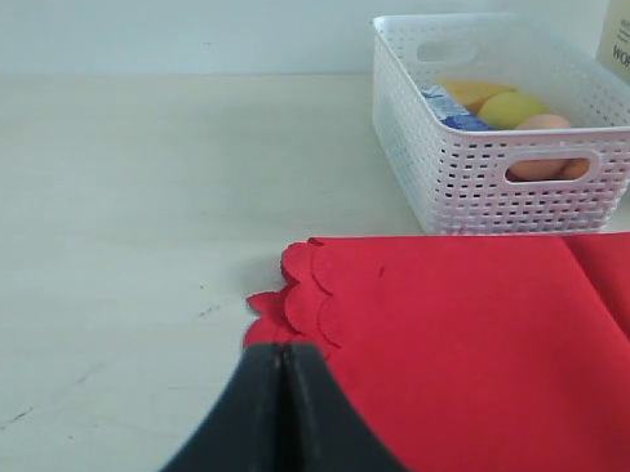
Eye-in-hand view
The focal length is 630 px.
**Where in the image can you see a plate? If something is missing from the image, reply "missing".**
missing

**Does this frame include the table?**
yes

